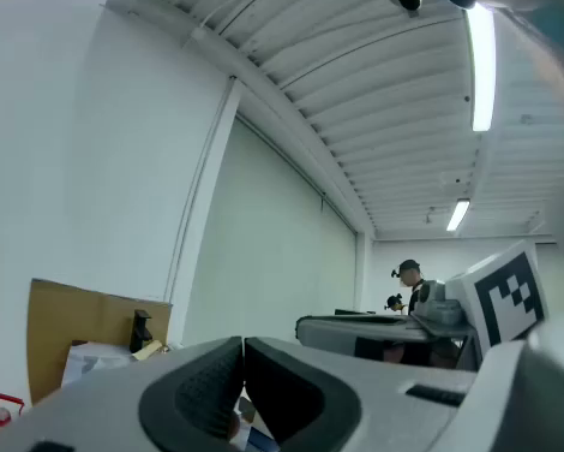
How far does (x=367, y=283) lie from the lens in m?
4.024

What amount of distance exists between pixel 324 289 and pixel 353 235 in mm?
1926

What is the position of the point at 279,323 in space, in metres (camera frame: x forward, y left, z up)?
(1.646, 0.002, -0.967)

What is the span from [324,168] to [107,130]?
2.322 m

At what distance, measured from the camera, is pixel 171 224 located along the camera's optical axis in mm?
789

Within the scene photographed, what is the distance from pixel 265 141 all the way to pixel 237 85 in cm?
62.3

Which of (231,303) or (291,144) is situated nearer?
(231,303)

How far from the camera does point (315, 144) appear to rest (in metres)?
2.175

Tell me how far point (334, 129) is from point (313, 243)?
1424 millimetres

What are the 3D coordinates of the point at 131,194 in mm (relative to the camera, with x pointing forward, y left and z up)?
(645, 668, 167)

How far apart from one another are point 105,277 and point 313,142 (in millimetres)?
2317

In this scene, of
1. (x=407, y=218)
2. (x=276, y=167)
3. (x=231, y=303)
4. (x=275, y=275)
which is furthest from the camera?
(x=407, y=218)

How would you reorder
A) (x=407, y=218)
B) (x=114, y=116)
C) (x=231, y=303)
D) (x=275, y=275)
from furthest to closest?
1. (x=407, y=218)
2. (x=275, y=275)
3. (x=231, y=303)
4. (x=114, y=116)

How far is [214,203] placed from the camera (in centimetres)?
121.3

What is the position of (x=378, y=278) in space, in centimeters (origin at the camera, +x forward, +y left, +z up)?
(435.6, -248.7, -125.2)

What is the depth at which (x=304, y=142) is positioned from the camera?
2039 millimetres

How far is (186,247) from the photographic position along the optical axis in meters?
0.810

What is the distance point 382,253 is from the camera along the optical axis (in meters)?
4.639

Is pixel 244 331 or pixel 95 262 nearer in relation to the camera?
pixel 95 262

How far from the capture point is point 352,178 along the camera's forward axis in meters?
2.958

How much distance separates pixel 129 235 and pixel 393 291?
16.777ft

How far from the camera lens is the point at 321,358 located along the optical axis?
73 millimetres

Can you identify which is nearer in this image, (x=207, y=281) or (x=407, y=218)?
(x=207, y=281)
